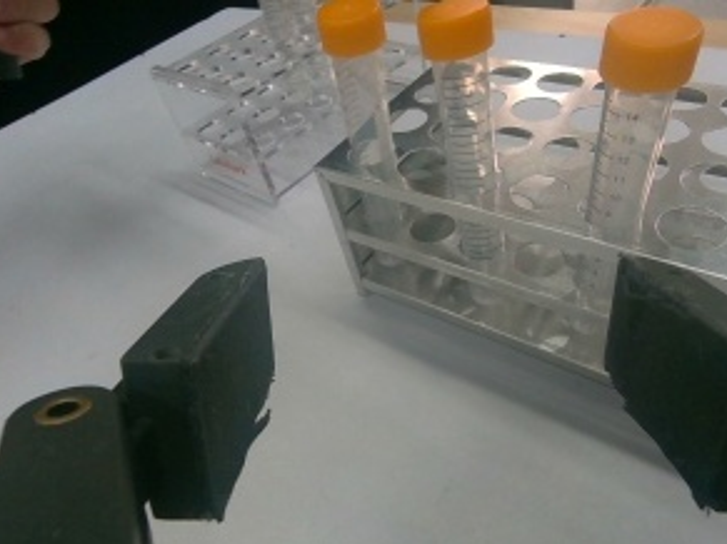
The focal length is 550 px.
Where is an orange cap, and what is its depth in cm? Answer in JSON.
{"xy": [653, 33], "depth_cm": 11.9}
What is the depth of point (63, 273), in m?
0.32
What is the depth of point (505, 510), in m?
0.18
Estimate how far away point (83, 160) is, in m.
0.41
